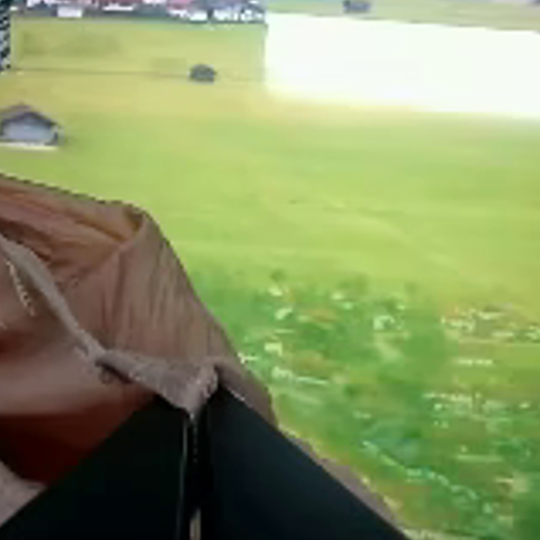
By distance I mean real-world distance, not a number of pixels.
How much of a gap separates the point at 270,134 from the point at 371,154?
0.065 metres

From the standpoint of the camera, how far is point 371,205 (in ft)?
1.632

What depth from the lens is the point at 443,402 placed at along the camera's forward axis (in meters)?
0.475

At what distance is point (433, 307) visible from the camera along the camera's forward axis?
1.601 feet

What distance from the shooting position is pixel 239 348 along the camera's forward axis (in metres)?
0.485

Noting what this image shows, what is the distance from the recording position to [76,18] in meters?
0.513

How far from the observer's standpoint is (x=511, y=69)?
0.508m

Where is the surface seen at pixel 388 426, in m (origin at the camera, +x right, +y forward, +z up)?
(0.071, 0.471, -0.094)

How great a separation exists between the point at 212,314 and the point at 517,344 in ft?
0.607

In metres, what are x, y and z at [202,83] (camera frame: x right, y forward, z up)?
(-0.044, 0.510, 0.121)

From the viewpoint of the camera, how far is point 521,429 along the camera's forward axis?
47.4 centimetres

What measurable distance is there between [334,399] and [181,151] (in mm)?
185

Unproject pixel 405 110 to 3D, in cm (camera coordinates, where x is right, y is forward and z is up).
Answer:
(8.4, 50.5, 10.0)

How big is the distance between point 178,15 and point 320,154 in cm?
13.2

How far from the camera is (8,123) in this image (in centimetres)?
50.7

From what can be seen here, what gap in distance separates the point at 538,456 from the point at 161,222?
0.268 meters

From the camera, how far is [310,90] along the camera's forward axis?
50.9 centimetres

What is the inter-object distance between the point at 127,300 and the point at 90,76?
6.09 inches
